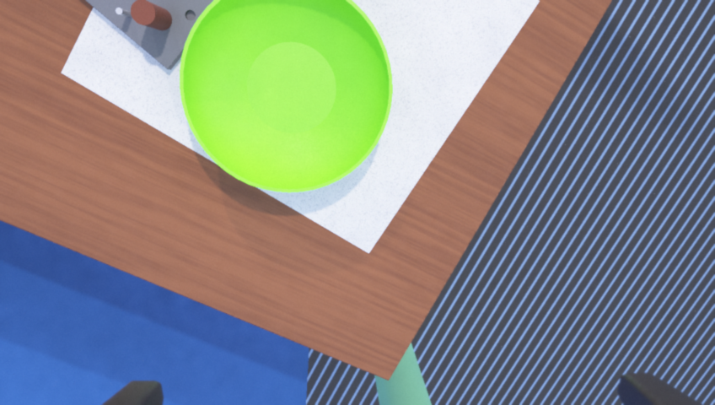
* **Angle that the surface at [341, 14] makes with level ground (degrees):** 53°
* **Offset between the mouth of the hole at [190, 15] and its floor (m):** 0.005 m
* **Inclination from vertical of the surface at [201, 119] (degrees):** 27°
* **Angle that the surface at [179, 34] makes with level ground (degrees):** 0°
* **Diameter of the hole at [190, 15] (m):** 0.009 m
